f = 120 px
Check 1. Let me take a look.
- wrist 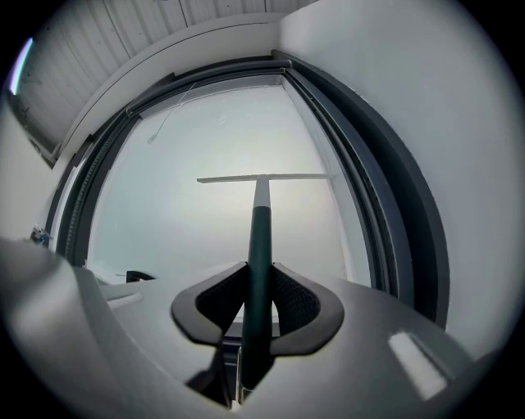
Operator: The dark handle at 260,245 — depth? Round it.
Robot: 11 centimeters, roughly.
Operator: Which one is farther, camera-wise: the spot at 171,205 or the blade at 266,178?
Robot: The spot at 171,205 is deeper.
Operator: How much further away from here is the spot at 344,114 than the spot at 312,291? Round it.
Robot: 13 centimeters.
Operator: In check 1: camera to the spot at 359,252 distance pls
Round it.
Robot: I'd estimate 15 centimeters.
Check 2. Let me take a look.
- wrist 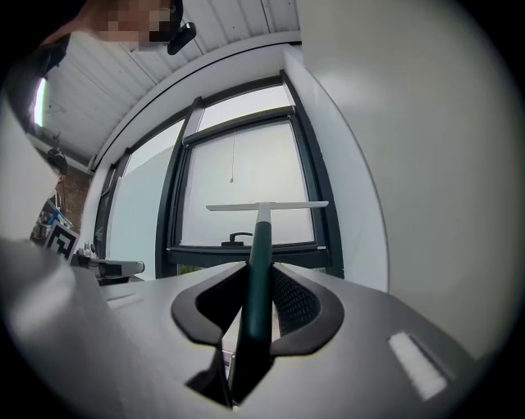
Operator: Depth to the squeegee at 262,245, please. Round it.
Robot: Close to 12 centimeters.
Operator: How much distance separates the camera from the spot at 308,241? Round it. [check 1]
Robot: I'd estimate 19 centimeters.
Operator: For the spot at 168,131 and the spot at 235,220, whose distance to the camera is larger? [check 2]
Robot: The more distant is the spot at 168,131.
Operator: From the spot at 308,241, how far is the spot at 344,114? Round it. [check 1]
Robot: That's roughly 25 centimeters.
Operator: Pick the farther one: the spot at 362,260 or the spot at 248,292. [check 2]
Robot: It would be the spot at 362,260.
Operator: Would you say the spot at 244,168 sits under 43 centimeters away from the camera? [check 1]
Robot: Yep.
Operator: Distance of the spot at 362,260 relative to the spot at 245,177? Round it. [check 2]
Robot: They're about 65 centimeters apart.
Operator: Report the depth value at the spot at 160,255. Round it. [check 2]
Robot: 57 centimeters from the camera.
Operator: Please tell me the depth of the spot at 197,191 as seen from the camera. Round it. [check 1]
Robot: It's roughly 23 centimeters from the lens.
